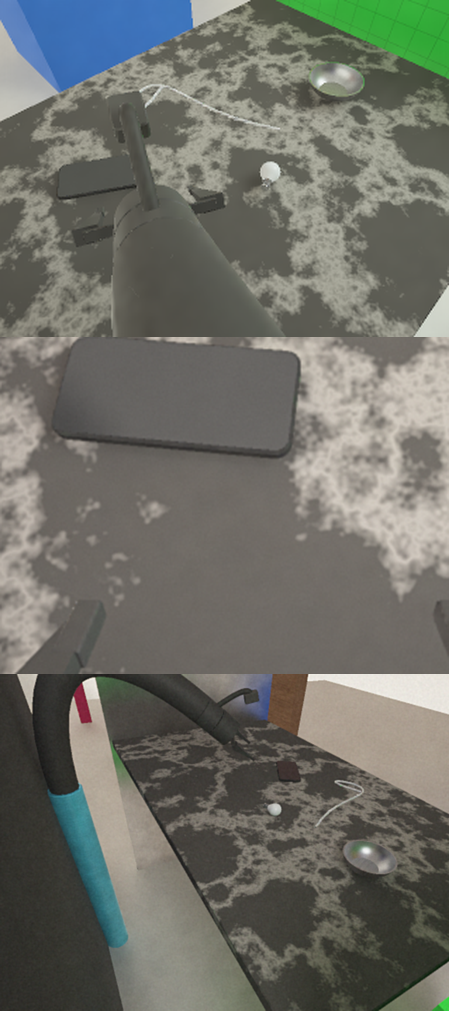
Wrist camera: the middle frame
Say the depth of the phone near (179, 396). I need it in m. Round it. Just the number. 0.26
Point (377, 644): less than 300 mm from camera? yes
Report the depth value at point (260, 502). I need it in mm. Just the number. 243
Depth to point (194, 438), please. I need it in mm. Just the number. 254
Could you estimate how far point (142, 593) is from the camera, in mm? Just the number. 238
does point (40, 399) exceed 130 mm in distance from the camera yes
